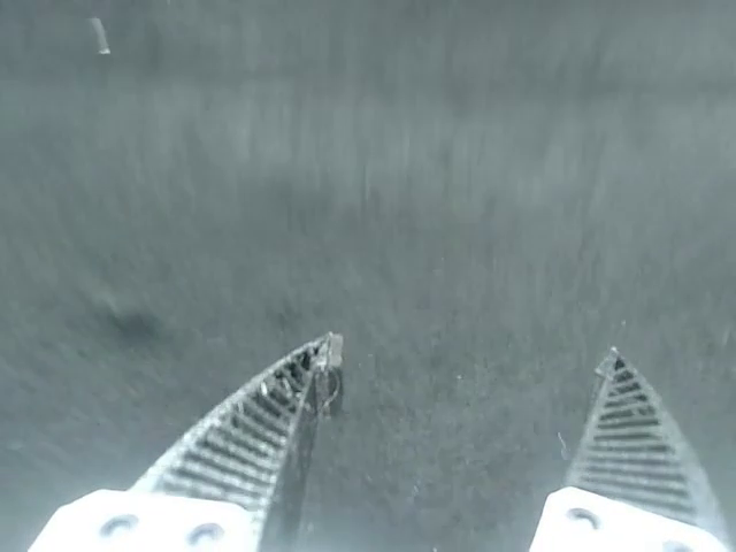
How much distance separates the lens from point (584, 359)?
0.165 metres

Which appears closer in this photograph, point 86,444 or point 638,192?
point 86,444

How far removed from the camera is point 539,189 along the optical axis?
18.2 centimetres

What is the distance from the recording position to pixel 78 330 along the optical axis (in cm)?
16.7

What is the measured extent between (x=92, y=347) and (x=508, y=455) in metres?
0.133

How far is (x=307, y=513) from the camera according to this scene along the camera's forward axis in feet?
0.497

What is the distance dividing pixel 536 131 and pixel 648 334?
0.256ft

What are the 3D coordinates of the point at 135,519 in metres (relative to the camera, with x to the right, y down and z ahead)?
(-0.033, 0.036, 0.075)

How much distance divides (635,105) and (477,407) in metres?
0.124

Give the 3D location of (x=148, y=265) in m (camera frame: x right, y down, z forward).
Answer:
(-0.071, -0.001, 0.173)

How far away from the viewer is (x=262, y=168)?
18.3 cm

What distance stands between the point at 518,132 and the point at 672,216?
5.9cm

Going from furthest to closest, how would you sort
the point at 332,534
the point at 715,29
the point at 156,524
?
1. the point at 715,29
2. the point at 332,534
3. the point at 156,524

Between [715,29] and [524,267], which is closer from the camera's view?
[524,267]

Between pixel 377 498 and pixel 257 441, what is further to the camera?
pixel 377 498

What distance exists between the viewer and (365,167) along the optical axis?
0.601 ft

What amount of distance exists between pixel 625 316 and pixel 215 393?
0.132 m

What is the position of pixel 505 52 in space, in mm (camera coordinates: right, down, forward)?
(53, -80, 195)

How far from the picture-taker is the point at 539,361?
16.5 cm

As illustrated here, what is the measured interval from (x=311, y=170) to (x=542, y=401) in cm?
10.7

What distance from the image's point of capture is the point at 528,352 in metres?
0.166

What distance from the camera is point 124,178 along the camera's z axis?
181 millimetres

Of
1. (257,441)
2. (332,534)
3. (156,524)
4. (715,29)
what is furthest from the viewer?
(715,29)
